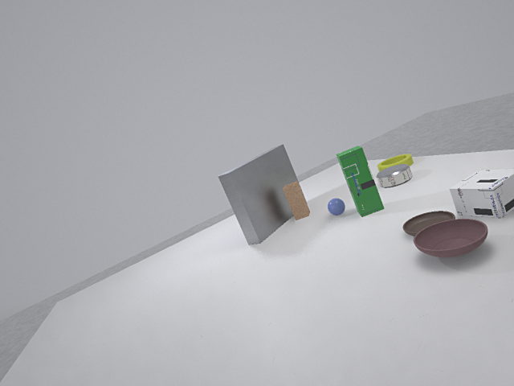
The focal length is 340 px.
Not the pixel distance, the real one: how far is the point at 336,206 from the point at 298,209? 140 mm
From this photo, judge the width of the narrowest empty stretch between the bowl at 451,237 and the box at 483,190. 56 mm
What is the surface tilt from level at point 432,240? 36°
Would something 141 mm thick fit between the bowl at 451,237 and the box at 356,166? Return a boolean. true
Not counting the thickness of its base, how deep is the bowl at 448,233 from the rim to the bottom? 22 mm
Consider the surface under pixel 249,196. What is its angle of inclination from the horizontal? 90°
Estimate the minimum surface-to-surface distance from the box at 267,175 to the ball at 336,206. 155 mm
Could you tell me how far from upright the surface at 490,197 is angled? 0°
